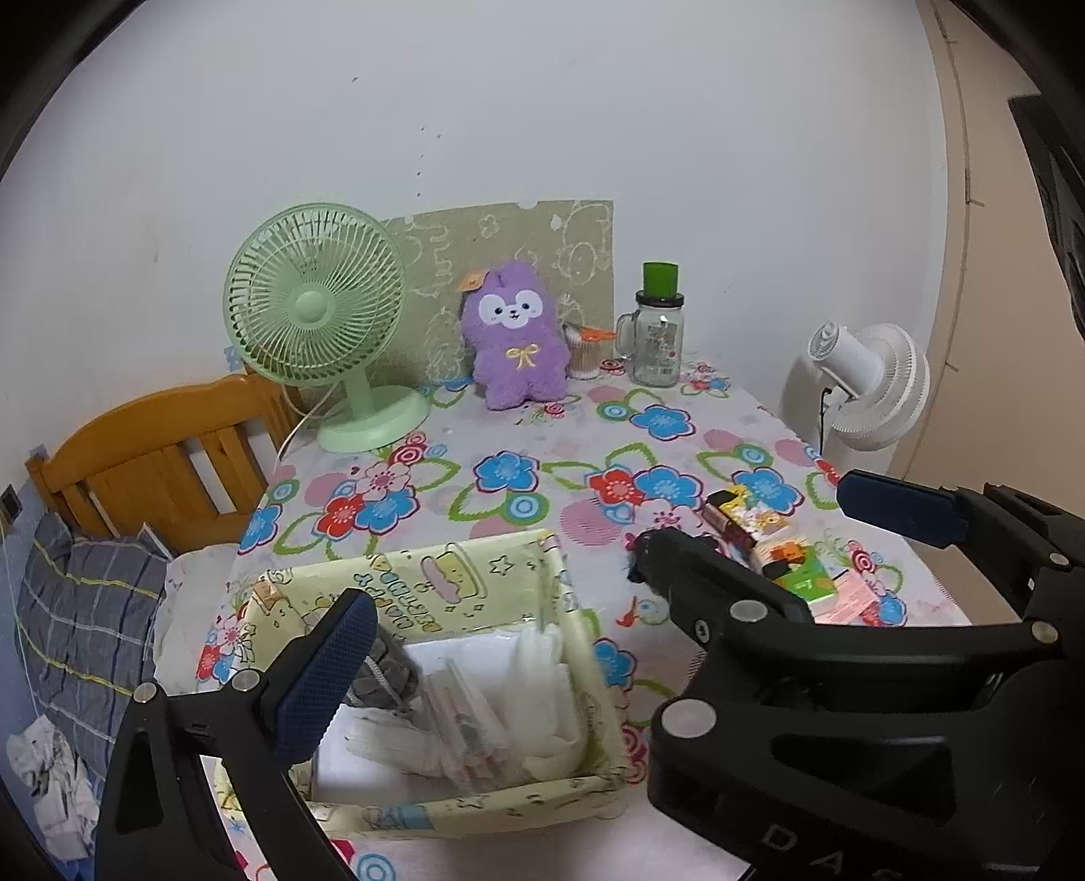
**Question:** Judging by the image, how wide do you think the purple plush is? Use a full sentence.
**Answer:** The purple plush measures 12.6 centimeters across.

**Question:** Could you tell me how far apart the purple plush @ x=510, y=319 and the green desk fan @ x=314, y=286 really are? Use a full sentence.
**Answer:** Measured point to point, the purple plush @ x=510, y=319 and the green desk fan @ x=314, y=286 are 27.5 centimeters apart.

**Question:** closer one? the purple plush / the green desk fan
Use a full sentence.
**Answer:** Between the purple plush and the green desk fan, the one that comes first in depth is the green desk fan.

